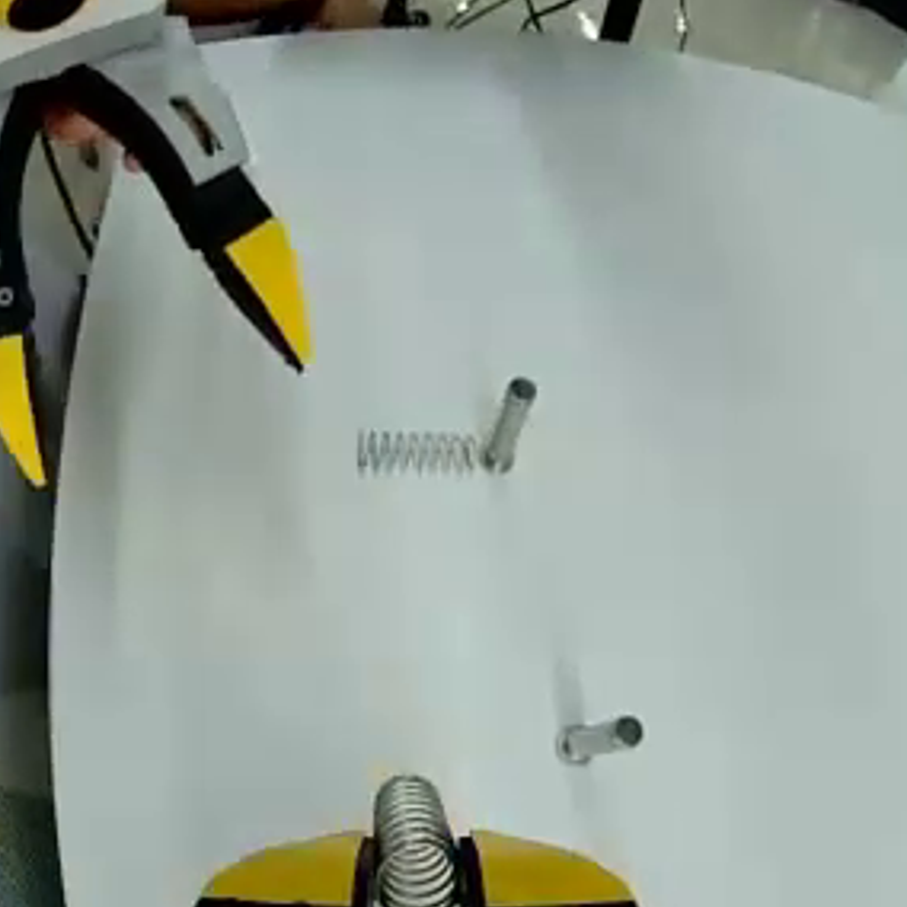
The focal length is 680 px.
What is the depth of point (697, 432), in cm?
31.5
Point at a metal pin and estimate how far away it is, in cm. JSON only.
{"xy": [499, 458], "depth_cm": 29.3}
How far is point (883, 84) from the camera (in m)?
2.137
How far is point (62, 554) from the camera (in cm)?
27.9
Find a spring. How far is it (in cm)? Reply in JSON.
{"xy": [391, 451], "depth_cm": 30.3}
